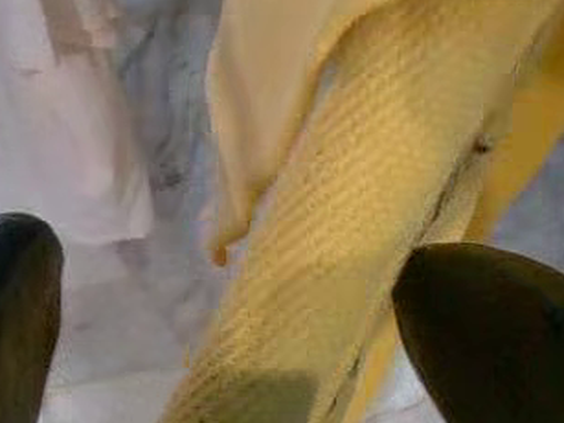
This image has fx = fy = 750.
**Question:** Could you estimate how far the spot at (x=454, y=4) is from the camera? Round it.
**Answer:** 7 cm

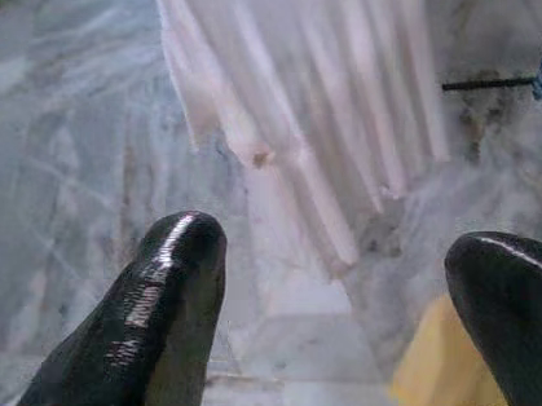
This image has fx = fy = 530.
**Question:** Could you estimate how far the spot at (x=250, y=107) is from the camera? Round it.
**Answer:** 64 cm

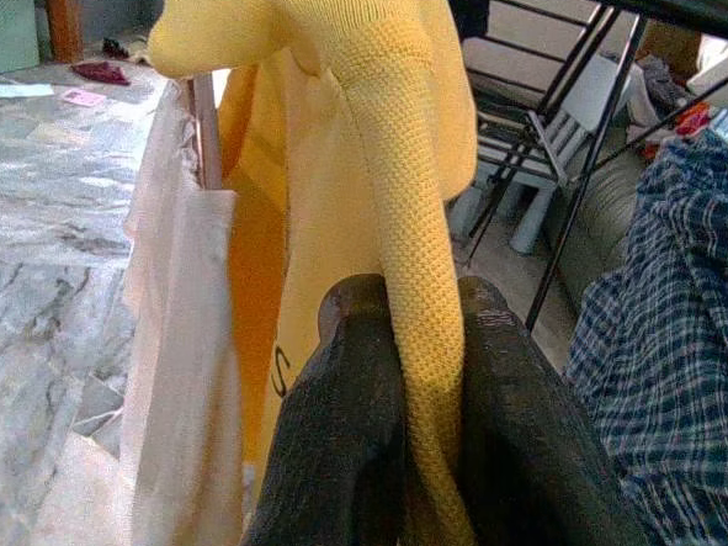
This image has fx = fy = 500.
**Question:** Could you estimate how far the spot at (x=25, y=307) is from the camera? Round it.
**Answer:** 100 cm

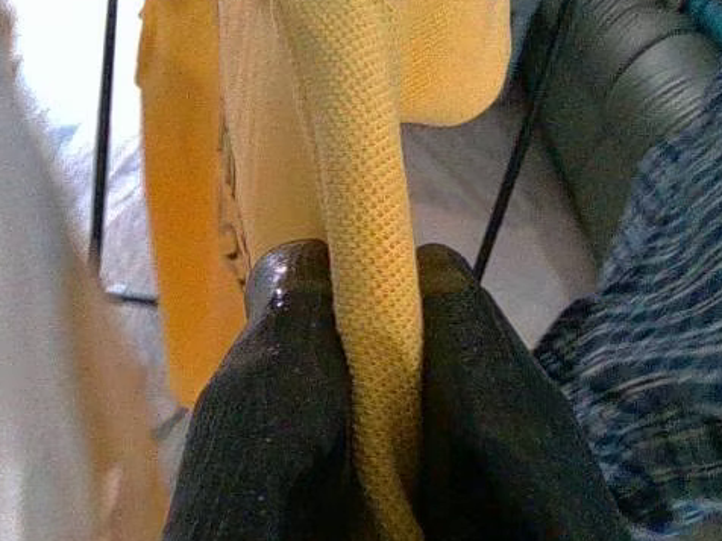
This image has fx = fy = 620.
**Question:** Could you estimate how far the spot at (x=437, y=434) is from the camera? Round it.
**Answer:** 6 cm

